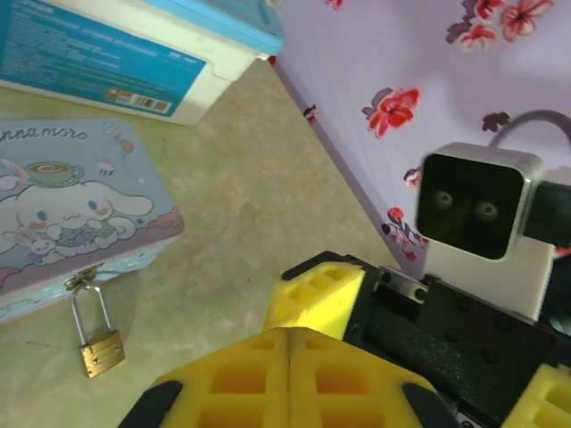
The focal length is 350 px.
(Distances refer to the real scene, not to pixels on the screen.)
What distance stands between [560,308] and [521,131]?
0.502 meters

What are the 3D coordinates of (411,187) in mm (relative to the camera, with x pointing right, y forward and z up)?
(255, 706, 53)

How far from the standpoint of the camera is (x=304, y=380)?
0.064 meters

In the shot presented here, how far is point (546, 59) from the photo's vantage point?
1.769 ft

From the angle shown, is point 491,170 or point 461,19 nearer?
point 491,170

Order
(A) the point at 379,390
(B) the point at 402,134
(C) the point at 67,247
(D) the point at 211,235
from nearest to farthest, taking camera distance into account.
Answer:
(A) the point at 379,390
(C) the point at 67,247
(D) the point at 211,235
(B) the point at 402,134

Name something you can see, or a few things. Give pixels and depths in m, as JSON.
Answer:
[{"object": "small brass padlock", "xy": [100, 346], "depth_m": 0.272}, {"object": "pale blue cartoon tin", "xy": [62, 209], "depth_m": 0.254}]

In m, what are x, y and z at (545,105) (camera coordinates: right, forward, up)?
(0.413, 0.552, 0.172)

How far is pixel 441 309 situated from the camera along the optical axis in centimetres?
15.8

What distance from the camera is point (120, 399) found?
0.280m

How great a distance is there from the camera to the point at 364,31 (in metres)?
0.694

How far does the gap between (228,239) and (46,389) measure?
23.3 cm

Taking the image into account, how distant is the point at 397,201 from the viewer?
73.0 centimetres

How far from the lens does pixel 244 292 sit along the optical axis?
1.349 ft

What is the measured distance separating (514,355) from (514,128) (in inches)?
22.41

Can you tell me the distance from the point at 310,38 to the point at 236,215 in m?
0.506

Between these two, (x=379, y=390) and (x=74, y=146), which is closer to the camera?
(x=379, y=390)

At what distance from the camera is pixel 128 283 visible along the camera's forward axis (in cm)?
33.2
